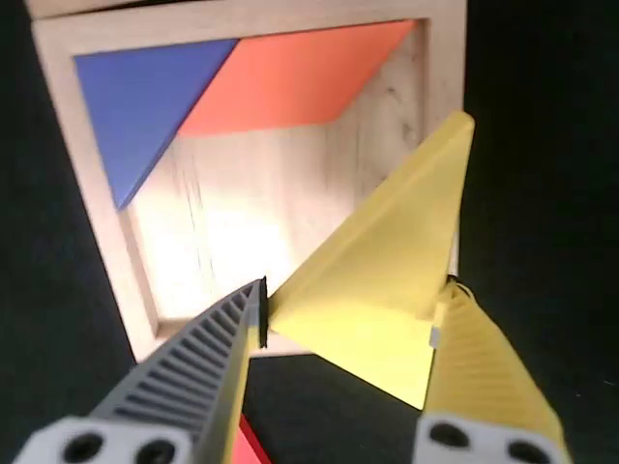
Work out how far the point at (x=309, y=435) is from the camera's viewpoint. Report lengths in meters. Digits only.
0.194

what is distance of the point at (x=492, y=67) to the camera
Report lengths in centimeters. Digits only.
12.6

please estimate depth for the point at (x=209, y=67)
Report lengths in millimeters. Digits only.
122

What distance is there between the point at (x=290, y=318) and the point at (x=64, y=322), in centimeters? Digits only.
9.9

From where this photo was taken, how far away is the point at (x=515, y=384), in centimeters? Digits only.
8.8

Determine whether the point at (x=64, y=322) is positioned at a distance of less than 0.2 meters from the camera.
Yep.

